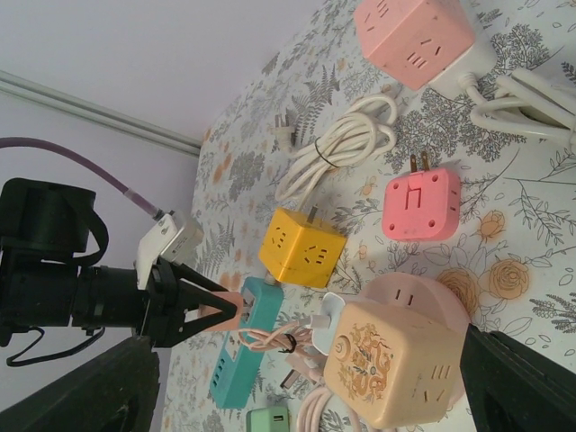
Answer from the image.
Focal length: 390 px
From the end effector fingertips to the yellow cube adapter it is twenty-seven centimetres.
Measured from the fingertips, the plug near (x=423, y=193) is twenty-three centimetres away.
